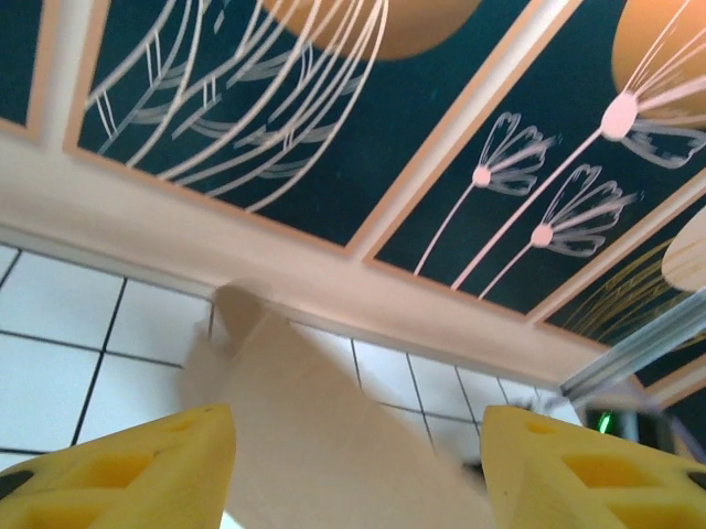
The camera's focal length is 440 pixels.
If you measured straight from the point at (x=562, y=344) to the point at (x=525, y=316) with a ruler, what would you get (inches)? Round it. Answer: 5 in
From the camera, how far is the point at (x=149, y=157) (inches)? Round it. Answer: 17 in
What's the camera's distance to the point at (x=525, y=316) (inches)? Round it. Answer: 28 in
